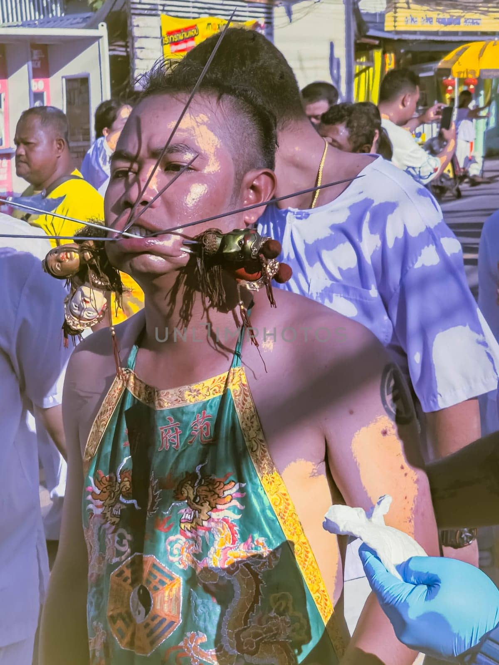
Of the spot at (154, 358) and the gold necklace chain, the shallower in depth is the spot at (154, 358).
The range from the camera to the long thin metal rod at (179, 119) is 1.55 m.
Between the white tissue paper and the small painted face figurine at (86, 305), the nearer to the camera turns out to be the white tissue paper.
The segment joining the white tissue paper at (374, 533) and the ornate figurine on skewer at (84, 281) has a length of 0.55 m.
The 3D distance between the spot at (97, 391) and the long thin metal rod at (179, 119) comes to 0.39 m.
